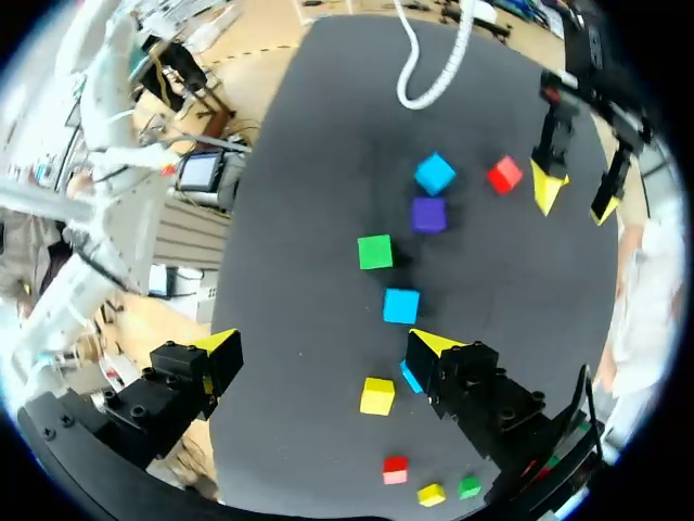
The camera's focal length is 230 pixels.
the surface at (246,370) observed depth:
9.9in
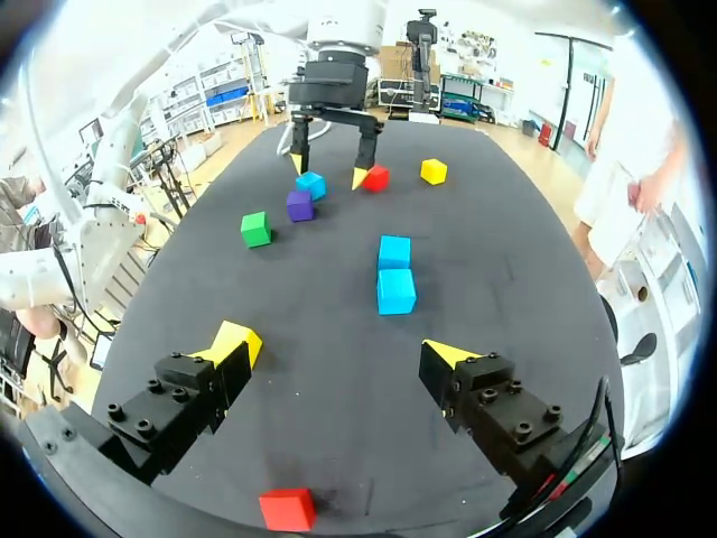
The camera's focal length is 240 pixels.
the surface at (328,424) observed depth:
5.9in
